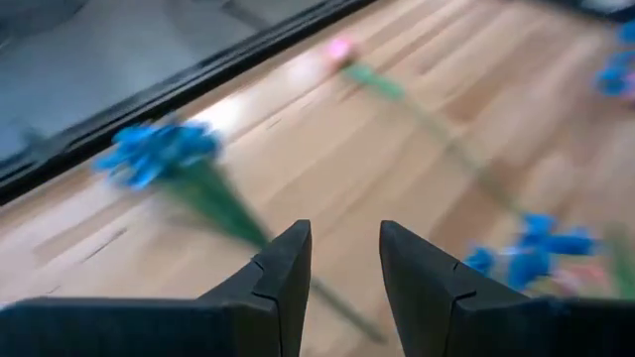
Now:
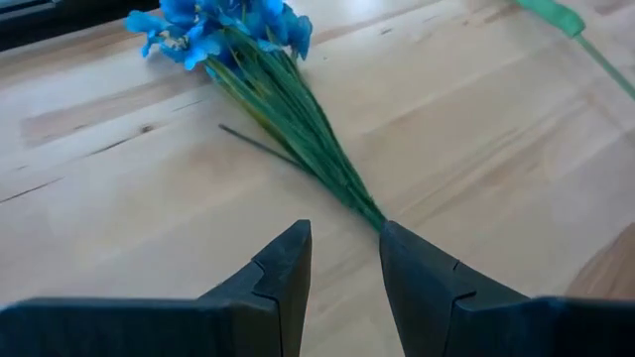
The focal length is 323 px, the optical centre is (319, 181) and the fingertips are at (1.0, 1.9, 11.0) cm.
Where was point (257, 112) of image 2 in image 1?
[192, 204]
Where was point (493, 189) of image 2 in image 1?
[355, 215]
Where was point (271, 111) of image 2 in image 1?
[200, 203]
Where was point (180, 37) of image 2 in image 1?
[132, 166]
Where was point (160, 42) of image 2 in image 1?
[116, 176]
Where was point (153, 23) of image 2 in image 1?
[110, 161]
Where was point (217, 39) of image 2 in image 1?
[158, 162]
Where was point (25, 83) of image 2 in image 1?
[28, 223]
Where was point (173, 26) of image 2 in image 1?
[125, 160]
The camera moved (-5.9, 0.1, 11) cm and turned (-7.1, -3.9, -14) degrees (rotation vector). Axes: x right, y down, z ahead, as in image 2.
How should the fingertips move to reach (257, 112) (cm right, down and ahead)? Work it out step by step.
In image 1: (192, 204)
Lens distortion: small
Without the rotation = (192, 204) rotated by (7.1, 3.9, 14) degrees = (219, 136)
Disparity in x = 219 - 257 = -38 px
Pixels from centre = 219 - 319 = -100 px
Depth = (focal length × move right - pixels from centre × move ahead) / disparity = (323 × (-5.9) - (-100) × 11) / (-38) = (-1905.7 - (-1100)) / (-38) = -805.7 / (-38) = 21.2 cm
Right of the camera = (x - centre x) × depth / focal length = (257 - 319) × 21.2 / 323 = -4.1 cm
Down from the camera = (y - centre y) × depth / focal length = (112 - 181) × 21.2 / 323 = -4.5 cm
From the fingertips = (right, down, depth) - fingertips = (-4.1, -4.5, 21.2) - (1.0, 1.9, 11.0) = (-5.1, -6.4, 10.2) cm
Between the fingers? no
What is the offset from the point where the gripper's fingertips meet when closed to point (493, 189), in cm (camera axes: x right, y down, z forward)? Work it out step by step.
In image 1: (355, 215)
Lens distortion: small
Without the rotation = (355, 215) rotated by (7.1, 3.9, 14) degrees = (372, 186)
Disparity in x = 372 - 493 = -121 px
Pixels from centre = 372 - 319 = 53 px
Depth = (focal length × move right - pixels from centre × move ahead) / disparity = (323 × (-5.9) - 53 × 11) / (-121) = (-1905.7 - 583) / (-121) = -2488.7 / (-121) = 20.6 cm
Right of the camera = (x - centre x) × depth / focal length = (493 - 319) × 20.6 / 323 = 11.1 cm
Down from the camera = (y - centre y) × depth / focal length = (189 - 181) × 20.6 / 323 = 0.5 cm
From the fingertips = (right, down, depth) - fingertips = (11.1, 0.5, 20.6) - (1.0, 1.9, 11.0) = (10.1, -1.4, 9.6) cm
Between the fingers? no
